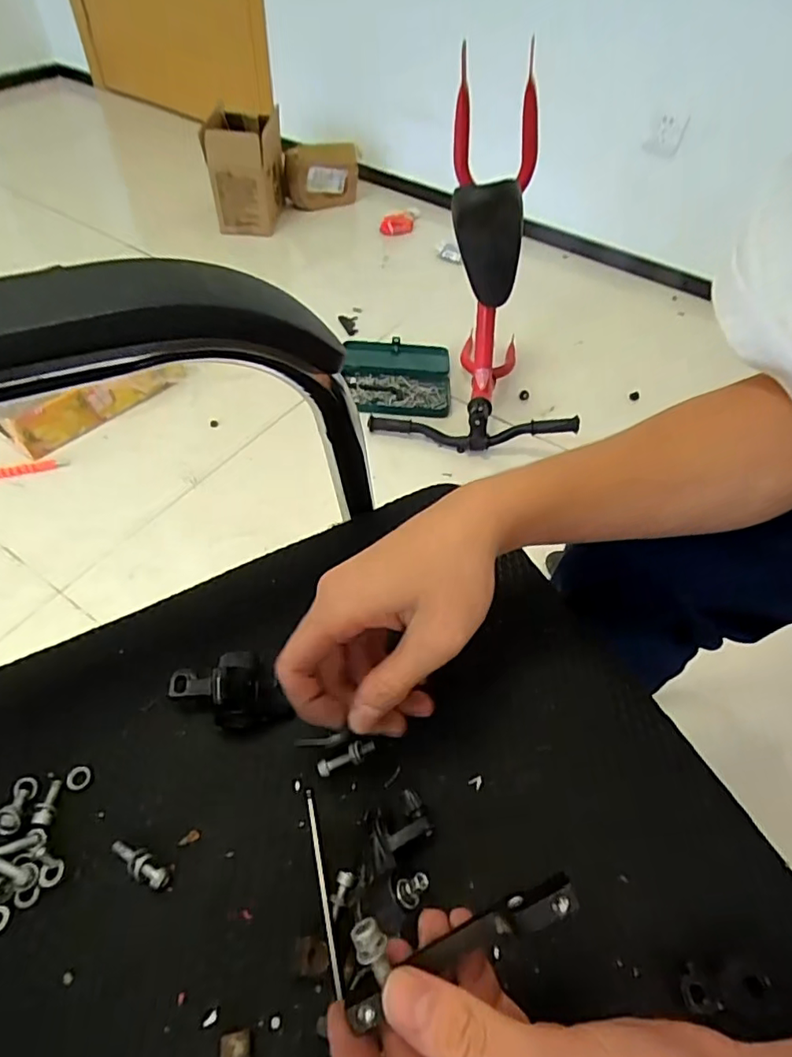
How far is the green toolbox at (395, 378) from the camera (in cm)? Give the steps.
Endpoints: (341, 374), (449, 374)
Real span ≈ 24.1 cm
Apparent span = 449 - 341 = 108 px
Focal length ≈ 560 px
Depth = focal length * real span / apparent span = 560 * 24.1 / 108 = 125.0 cm
